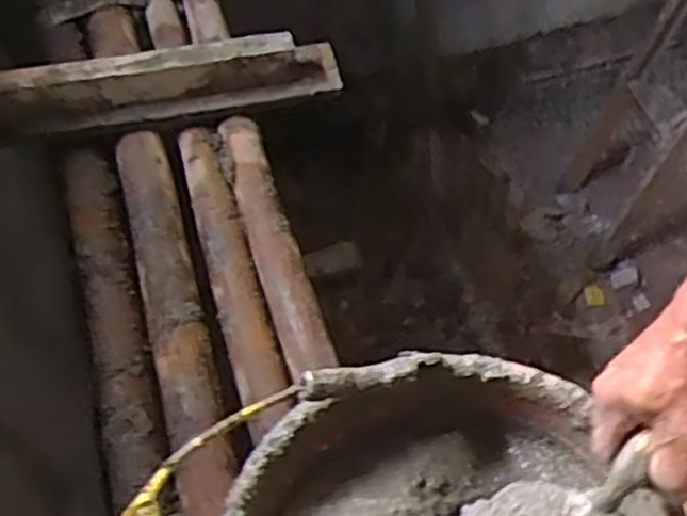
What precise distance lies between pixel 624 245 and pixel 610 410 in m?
2.419

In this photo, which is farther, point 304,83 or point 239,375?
point 304,83

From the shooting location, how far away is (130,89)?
1.016 m

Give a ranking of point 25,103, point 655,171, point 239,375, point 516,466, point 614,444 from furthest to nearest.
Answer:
point 655,171
point 25,103
point 239,375
point 516,466
point 614,444

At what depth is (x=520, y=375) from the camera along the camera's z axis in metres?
0.564

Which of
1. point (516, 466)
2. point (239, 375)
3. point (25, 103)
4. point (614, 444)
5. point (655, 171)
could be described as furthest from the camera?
point (655, 171)

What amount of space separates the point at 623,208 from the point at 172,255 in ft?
7.198

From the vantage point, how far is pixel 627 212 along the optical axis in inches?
106.35

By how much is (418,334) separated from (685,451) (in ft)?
7.906

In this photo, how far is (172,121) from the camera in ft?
3.412

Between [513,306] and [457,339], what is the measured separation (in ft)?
0.720

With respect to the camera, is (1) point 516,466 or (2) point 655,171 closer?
(1) point 516,466

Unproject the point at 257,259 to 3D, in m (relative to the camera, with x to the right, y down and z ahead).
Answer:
(-0.098, 0.002, 0.954)

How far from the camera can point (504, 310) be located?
8.630 ft

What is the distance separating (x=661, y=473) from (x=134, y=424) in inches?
21.55

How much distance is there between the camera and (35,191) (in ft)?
6.261

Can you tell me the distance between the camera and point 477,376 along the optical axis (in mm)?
569

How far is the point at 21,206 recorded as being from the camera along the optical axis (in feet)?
6.189

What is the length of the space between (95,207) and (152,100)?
0.487 ft

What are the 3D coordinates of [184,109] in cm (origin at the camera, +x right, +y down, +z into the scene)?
(-19.5, -18.3, 103.3)

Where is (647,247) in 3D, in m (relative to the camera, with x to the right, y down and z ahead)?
(1.024, -0.034, 2.772)

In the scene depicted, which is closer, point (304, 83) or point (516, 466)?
point (516, 466)

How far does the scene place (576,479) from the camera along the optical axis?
0.572m
